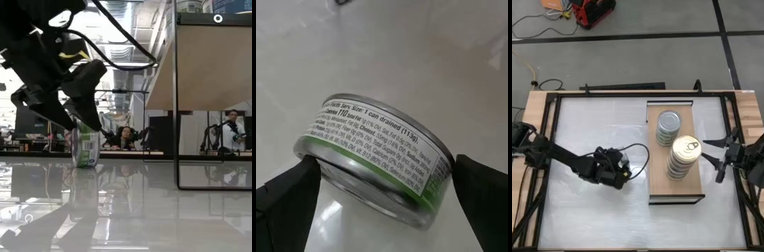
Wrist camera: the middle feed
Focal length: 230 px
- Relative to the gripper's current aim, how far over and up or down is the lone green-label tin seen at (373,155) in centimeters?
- 0.7 cm left and 1.5 cm up should do it.
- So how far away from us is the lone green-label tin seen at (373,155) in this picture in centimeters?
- Approximately 8.9 cm.
